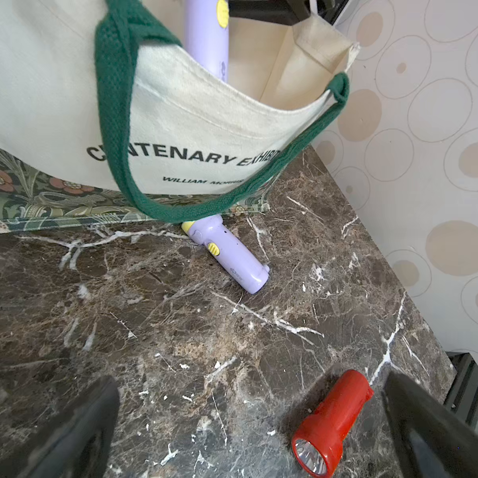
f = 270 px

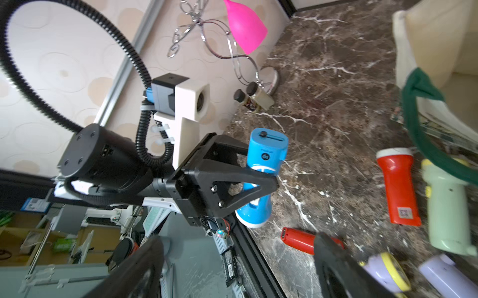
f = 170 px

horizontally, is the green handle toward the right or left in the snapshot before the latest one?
Left
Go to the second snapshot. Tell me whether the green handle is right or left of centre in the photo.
Right
